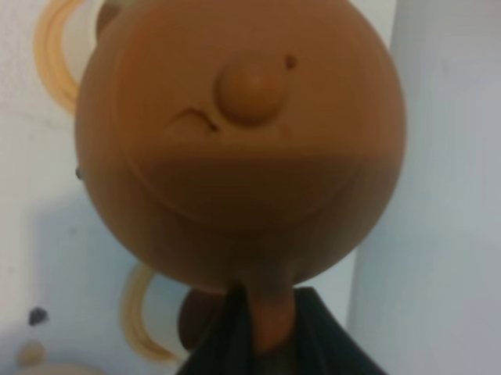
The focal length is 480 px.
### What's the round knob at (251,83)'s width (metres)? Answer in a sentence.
In reality, the round knob at (251,83) is 0.016 metres wide.

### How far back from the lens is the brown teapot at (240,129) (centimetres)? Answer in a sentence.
Looking through the camera, the brown teapot at (240,129) is about 11.3 centimetres away.

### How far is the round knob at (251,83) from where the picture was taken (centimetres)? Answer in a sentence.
The distance between the lens and the round knob at (251,83) is 11.1 centimetres.

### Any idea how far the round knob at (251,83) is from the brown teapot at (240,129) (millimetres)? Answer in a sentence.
The vector from the round knob at (251,83) to the brown teapot at (240,129) has a length of 11 millimetres.

